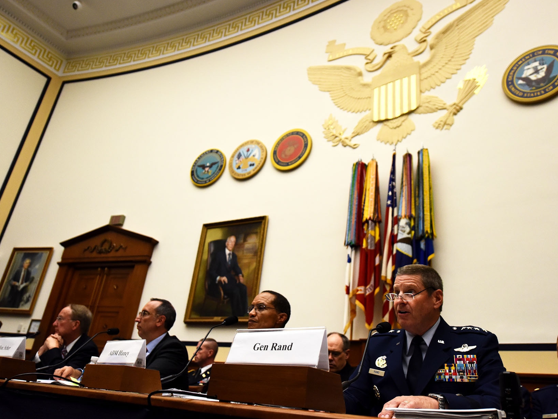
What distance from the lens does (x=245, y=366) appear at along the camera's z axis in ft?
5.14

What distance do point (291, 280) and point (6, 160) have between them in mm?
5828

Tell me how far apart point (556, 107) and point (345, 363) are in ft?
9.97

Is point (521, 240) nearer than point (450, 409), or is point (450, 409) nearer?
point (450, 409)

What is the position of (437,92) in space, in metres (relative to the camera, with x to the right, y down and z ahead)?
(1.78, -1.31, 5.01)

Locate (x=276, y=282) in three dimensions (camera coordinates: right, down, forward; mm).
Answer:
(-21, 842, 5188)

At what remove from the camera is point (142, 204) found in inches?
269

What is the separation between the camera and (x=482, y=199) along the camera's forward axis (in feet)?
13.9

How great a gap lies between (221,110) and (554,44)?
4411 mm

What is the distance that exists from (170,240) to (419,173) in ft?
11.5

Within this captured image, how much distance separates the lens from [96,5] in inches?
327

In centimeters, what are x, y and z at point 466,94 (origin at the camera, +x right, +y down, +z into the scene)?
(201, -123, 477)

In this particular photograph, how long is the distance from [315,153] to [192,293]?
7.62ft

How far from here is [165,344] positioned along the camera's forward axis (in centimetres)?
303

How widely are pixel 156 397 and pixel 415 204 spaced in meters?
3.49

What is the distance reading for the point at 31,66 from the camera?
8.60 m

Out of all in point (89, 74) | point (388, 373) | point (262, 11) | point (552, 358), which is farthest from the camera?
point (89, 74)

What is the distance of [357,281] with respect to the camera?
14.9ft

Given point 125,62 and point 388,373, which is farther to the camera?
point 125,62

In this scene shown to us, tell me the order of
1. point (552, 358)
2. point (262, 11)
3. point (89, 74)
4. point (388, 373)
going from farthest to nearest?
point (89, 74), point (262, 11), point (552, 358), point (388, 373)

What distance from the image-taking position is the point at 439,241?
4.33 m

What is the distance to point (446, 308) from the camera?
4054mm
